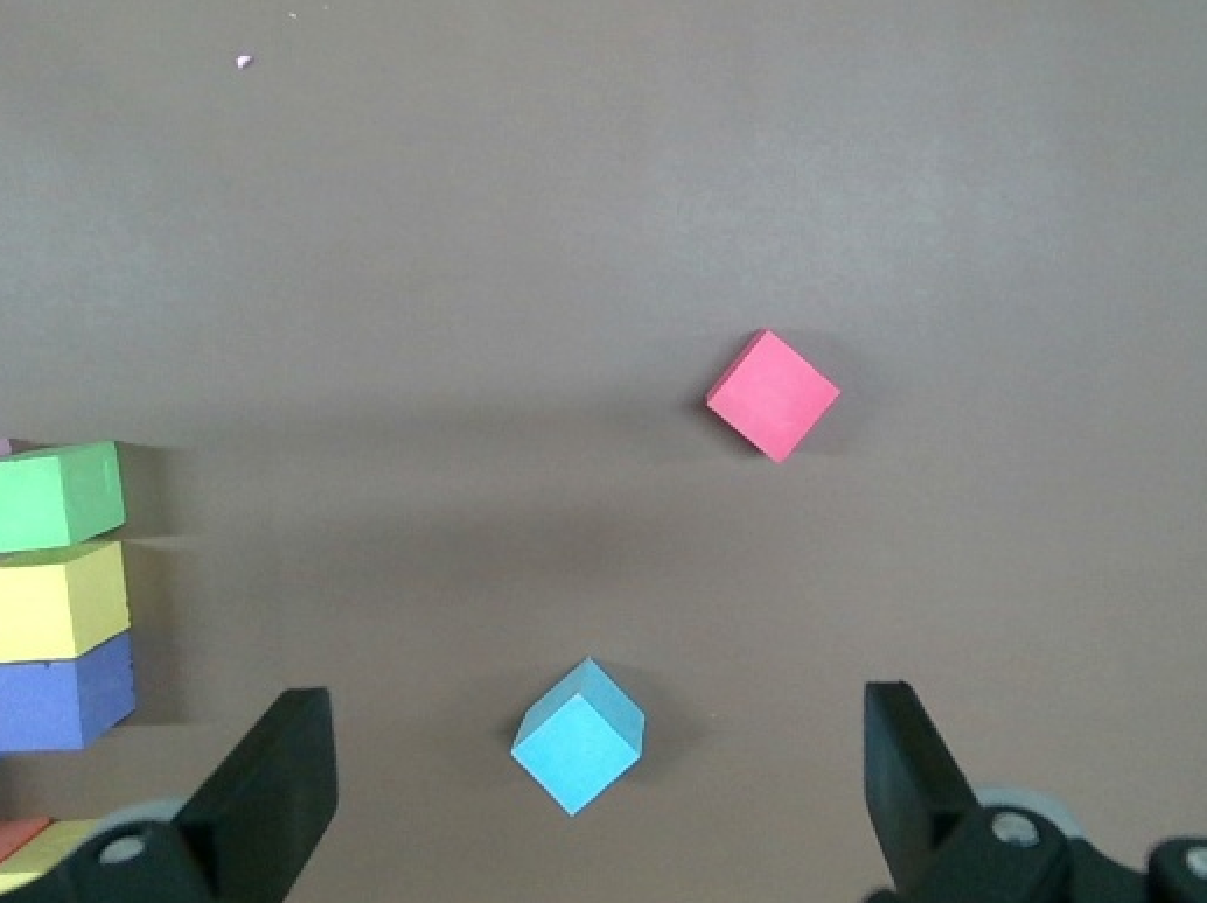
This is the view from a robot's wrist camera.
(1) Relative to the green block seen at <45, 498>, is the camera's pointing error a rightward one?
Solution: yes
(2) Panning a tight window horizontally from the light blue block seen at <580, 736> toward the yellow block seen at <52, 603>: is that a pan to the right or left?
Solution: left
(3) If the wrist camera were aimed at the light blue block seen at <580, 736>, which way should it pan to aim at the green block seen at <45, 498>, left or right?
Solution: left
